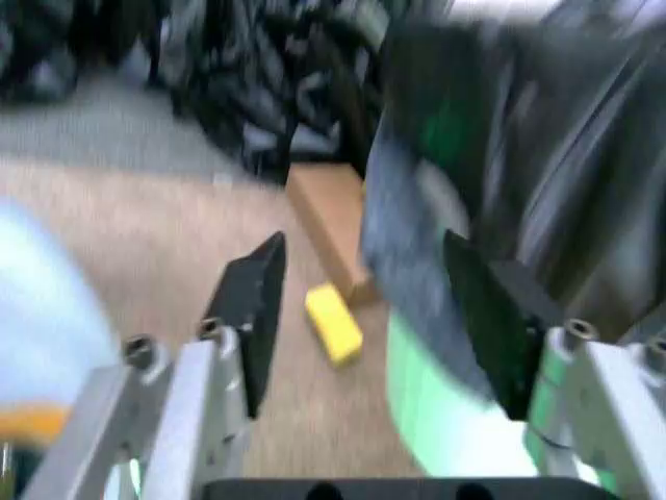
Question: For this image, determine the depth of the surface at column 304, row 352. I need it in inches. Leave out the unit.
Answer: 22.4

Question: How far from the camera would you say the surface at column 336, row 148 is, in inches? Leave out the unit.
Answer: 32.5

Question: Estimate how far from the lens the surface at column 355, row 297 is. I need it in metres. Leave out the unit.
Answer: 0.653

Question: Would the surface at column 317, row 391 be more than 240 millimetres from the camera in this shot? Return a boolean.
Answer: True

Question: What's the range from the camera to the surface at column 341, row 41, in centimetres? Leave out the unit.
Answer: 75.2

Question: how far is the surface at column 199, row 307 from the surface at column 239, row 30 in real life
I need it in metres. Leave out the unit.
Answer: 0.509

